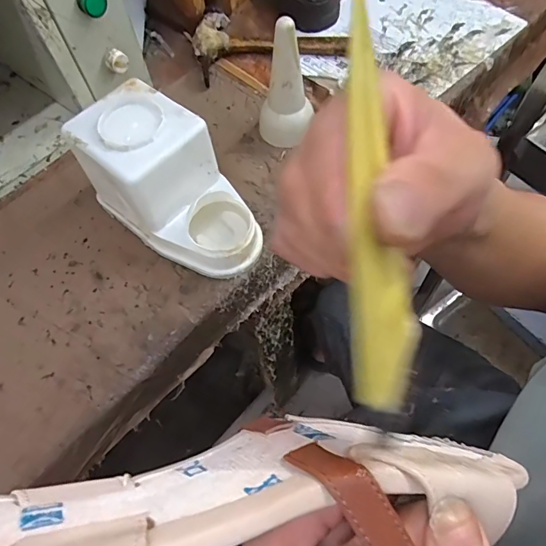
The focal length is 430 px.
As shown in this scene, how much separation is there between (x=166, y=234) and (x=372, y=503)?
379mm

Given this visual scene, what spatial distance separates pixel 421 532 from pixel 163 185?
1.213ft

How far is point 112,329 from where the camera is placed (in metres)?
0.440

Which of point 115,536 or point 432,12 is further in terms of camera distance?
point 432,12

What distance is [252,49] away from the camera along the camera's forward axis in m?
0.613

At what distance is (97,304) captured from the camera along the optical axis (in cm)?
45.4

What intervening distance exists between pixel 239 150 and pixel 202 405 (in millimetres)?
674

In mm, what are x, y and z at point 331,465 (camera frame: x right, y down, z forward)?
(16, 52, 117)

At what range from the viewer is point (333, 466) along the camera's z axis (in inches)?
4.60

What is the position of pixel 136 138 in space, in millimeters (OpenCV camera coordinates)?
(-127, -126, 405)

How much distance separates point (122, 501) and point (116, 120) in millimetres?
380

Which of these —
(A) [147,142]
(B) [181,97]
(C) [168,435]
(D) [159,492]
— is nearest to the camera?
(D) [159,492]

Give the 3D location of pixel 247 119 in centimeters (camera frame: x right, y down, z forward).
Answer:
(-3.4, -20.1, 56.9)

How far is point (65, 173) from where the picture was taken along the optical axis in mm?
547

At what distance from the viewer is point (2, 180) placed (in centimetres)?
53.3

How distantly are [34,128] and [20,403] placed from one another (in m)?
0.365

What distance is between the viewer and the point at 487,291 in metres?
0.310

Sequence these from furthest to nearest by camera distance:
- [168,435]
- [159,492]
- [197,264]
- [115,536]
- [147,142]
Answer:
[168,435], [197,264], [147,142], [159,492], [115,536]

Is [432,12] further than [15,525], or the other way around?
[432,12]

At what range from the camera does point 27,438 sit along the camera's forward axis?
39.2 centimetres

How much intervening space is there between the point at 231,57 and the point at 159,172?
0.313 metres

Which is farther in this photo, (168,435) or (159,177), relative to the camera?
(168,435)

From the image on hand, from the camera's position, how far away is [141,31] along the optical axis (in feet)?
2.128
